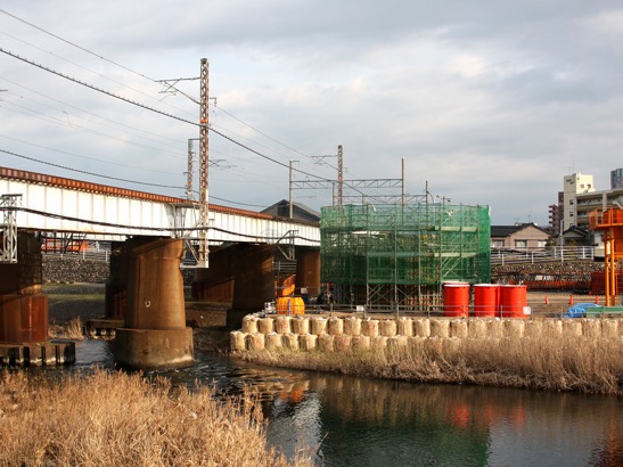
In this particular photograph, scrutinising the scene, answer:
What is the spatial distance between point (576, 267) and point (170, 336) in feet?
157

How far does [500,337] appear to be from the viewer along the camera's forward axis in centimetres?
3912

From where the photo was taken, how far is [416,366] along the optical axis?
119 ft

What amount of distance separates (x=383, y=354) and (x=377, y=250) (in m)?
14.5

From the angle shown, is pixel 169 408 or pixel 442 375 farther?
pixel 442 375

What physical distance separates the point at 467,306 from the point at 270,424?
18493 millimetres

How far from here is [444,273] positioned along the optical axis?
163ft

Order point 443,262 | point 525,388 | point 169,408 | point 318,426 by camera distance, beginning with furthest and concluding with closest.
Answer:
point 443,262
point 525,388
point 318,426
point 169,408

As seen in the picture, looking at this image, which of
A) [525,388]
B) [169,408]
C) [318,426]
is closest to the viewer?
[169,408]

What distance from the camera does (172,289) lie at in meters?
42.0

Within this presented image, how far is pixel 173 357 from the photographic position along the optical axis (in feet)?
133

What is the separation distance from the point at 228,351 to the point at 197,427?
26.6 m

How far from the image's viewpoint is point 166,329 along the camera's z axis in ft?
135

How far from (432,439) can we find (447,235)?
25.9 m

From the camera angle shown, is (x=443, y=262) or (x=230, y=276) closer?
(x=443, y=262)

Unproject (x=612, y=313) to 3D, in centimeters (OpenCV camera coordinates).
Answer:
(1632, 436, 4293)

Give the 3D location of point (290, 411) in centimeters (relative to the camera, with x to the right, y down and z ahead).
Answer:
(-78, 676, 2984)

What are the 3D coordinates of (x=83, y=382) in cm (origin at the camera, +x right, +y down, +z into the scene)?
(-729, 475, 2507)

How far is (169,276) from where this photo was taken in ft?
139

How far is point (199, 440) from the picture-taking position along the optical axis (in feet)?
62.4

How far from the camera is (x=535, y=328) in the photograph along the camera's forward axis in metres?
39.7

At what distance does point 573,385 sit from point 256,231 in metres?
30.6

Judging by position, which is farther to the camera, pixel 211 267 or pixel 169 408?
pixel 211 267
